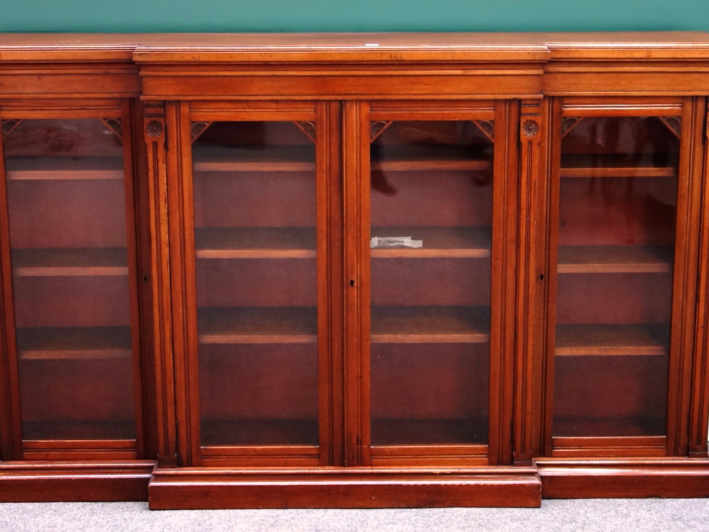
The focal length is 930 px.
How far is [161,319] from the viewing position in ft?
8.24

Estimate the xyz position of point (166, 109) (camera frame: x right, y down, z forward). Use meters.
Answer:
(-0.48, -0.40, 2.37)

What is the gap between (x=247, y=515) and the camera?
2.55 m

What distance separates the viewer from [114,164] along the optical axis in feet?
8.24

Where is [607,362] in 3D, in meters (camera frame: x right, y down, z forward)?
(0.72, 0.27, 2.65)

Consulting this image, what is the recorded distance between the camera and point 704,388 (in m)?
2.60

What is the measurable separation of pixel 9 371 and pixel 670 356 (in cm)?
185

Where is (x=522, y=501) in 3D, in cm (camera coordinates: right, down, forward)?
(47, 65, 258)

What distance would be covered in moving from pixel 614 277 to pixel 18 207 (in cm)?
166

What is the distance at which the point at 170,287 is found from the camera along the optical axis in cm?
249

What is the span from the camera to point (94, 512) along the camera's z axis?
8.50 ft

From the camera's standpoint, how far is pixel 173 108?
7.77 ft

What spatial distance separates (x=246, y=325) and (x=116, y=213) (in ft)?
1.54

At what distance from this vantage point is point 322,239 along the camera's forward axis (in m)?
2.47

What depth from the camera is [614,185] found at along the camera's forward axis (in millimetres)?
2563

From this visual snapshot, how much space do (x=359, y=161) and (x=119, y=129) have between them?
2.13ft

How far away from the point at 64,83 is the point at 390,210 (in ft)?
3.02

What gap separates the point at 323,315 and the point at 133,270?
1.78 ft
